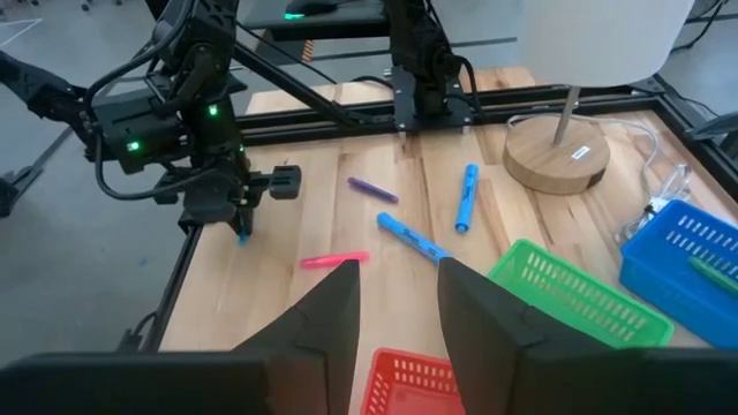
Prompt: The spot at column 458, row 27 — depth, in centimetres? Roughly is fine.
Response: Approx. 286 centimetres

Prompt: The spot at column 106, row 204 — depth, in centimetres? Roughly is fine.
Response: Approx. 188 centimetres

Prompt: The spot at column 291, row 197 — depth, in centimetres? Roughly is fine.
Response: Approx. 46 centimetres

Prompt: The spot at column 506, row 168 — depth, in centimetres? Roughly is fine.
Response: Approx. 56 centimetres

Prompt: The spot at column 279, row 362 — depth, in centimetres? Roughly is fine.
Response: Approx. 3 centimetres

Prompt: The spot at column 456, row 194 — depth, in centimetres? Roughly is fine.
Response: Approx. 54 centimetres

